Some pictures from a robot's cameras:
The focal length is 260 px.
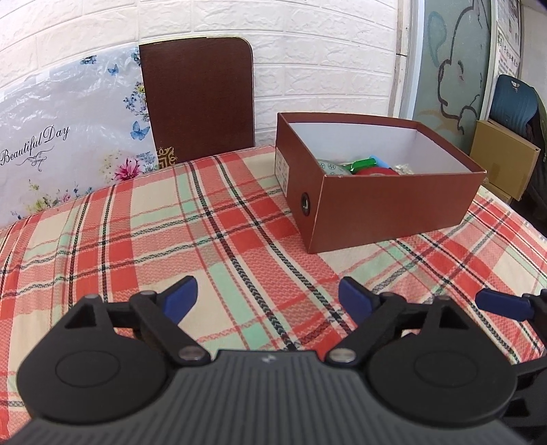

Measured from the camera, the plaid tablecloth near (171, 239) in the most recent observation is 289 mm away.
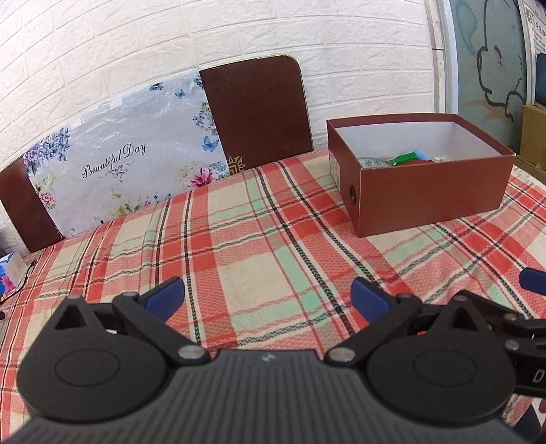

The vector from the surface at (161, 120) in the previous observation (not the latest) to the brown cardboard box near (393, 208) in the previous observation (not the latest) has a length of 386 mm.
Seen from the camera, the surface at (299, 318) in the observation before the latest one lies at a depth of 212 mm.
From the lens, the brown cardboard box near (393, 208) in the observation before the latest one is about 252 mm away.
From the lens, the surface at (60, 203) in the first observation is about 366 mm away.
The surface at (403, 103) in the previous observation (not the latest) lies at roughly 639 mm from the camera.
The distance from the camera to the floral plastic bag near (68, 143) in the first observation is 324 mm.
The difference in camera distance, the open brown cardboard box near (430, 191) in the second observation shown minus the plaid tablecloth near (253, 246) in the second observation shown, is -79 mm.
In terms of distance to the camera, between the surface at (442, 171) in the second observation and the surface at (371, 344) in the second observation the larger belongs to the surface at (442, 171) in the second observation.
